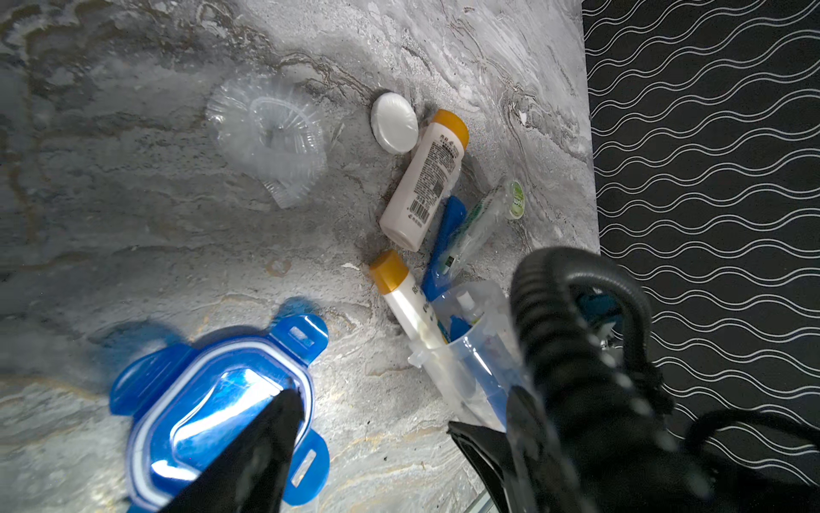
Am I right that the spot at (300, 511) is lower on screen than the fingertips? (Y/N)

Y.

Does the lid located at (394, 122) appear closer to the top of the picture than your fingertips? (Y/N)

Y.

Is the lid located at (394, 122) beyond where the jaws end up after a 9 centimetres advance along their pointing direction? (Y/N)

Y

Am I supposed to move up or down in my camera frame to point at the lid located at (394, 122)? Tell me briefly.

Looks like up.

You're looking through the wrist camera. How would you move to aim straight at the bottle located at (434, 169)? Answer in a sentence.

Move 2.6 centimetres right and 2.9 centimetres up to align with the bottle located at (434, 169).

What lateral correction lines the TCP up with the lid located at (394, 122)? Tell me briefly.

About 0.8 centimetres left.

